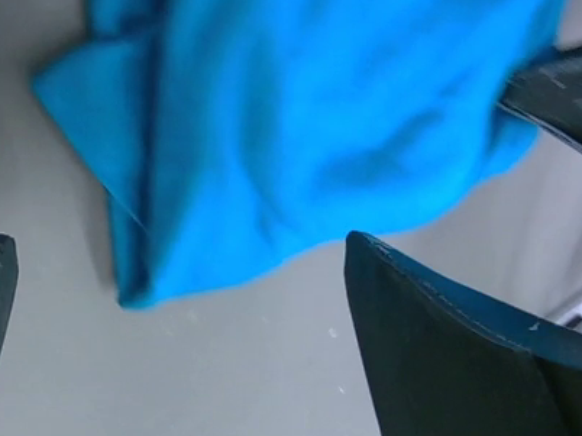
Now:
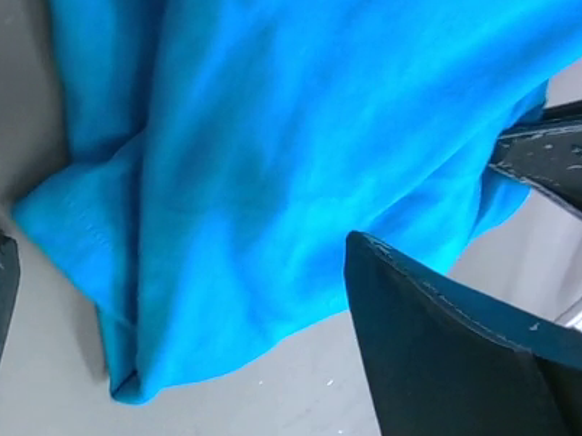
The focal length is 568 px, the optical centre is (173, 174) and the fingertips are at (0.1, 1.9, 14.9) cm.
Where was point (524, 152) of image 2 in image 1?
[536, 93]
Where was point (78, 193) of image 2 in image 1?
[96, 72]
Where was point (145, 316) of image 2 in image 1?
[156, 212]
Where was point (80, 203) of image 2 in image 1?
[97, 83]
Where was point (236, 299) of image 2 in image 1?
[245, 204]
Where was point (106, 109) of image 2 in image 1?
out of view
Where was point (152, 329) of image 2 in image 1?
[163, 227]
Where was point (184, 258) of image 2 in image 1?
[195, 157]
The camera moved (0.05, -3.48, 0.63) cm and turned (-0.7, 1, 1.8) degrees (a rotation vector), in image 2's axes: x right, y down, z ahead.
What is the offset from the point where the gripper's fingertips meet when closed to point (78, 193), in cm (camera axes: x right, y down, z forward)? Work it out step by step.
In image 1: (96, 72)
Lens distortion: small
With the camera's turn undone = (96, 72) rotated by (0.7, -1, -1.8) degrees = (82, 67)
Disparity in y = 67 − 193 = -126 px
Pixels from centre = 67 − 174 = -107 px
Depth = (focal length × move down − pixels from centre × move ahead) / disparity = (568 × (-3.48) − (-107) × 0.63) / (-126) = (-1976.64 − (-67.41)) / (-126) = -1909.23 / (-126) = 15.2 cm
Right of the camera = (x − centre x) × depth / focal length = (78 − 173) × 15.2 / 568 = -2.5 cm
Down from the camera = (y − centre y) × depth / focal length = (193 − 174) × 15.2 / 568 = 0.5 cm
From the fingertips = (right, down, depth) − fingertips = (-2.5, 0.5, 15.2) − (0.1, 1.9, 14.9) = (-2.6, -1.4, 0.3) cm
Between the fingers? maybe
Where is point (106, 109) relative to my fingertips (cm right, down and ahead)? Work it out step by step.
In image 1: out of view, so can't triangulate
Depth ≈ 13.9 cm
Right of the camera = (x − centre x) × depth / focal length = (106 − 173) × 13.9 / 568 = -1.6 cm
Down from the camera = (y − centre y) × depth / focal length = (109 − 174) × 13.9 / 568 = -1.6 cm
From the fingertips = (right, down, depth) − fingertips = (-1.6, -1.6, 13.9) − (0.1, 1.9, 14.9) = (-1.7, -3.5, -1.0) cm
Between the fingers? no
